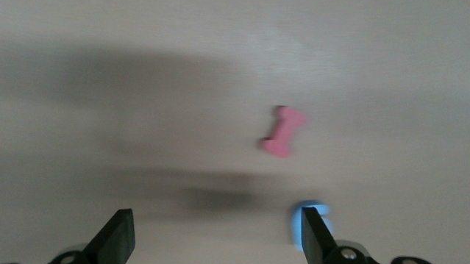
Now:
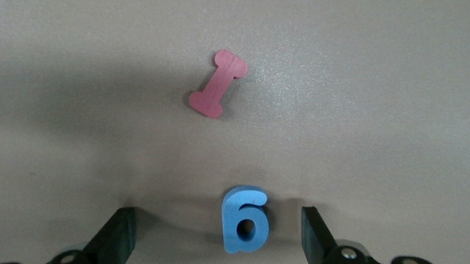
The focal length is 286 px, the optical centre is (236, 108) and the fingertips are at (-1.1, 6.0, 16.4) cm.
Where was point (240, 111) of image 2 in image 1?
[302, 150]
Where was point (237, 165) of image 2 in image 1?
[301, 187]
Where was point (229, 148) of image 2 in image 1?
[295, 176]
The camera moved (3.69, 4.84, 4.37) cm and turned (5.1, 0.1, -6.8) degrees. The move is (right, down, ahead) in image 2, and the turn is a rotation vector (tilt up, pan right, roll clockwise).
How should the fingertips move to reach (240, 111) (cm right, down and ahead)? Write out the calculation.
Match in image 1: (302, 150)
Lens distortion: small
Without the rotation = (302, 150) rotated by (-5.1, -0.1, 6.8) degrees = (296, 184)
Parallax in y = 184 - 111 = 73 px
Pixels from centre = 184 - 108 = 76 px
Depth = (focal length * move down - pixels from centre * move ahead) / parallax = (286 * 4.84 - 76 * 4.37) / 73 = (1384.24 - 332.12) / 73 = 1052.12 / 73 = 14.4 cm
Right of the camera = (x - centre x) * depth / focal length = (240 - 236) * 14.4 / 286 = 0.2 cm
Down from the camera = (y - centre y) * depth / focal length = (111 - 108) * 14.4 / 286 = 0.2 cm
Offset = (right, down, depth) - fingertips = (0.2, 0.2, 14.4) - (-1.1, 6.0, 16.4) = (1.3, -5.8, -2.0) cm
Between the fingers? no
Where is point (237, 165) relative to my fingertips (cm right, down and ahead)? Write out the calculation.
Match in image 1: (301, 187)
Lens distortion: small
Without the rotation = (301, 187) rotated by (-5.1, -0.1, 6.8) degrees = (291, 223)
Parallax in y = 223 - 165 = 58 px
Pixels from centre = 223 - 108 = 115 px
Depth = (focal length * move down - pixels from centre * move ahead) / parallax = (286 * 4.84 - 115 * 4.37) / 58 = (1384.24 - 502.55) / 58 = 881.69 / 58 = 15.2 cm
Right of the camera = (x - centre x) * depth / focal length = (237 - 236) * 15.2 / 286 = 0.1 cm
Down from the camera = (y - centre y) * depth / focal length = (165 - 108) * 15.2 / 286 = 3.0 cm
Offset = (right, down, depth) - fingertips = (0.1, 3.0, 15.2) - (-1.1, 6.0, 16.4) = (1.2, -3.0, -1.2) cm
Between the fingers? no
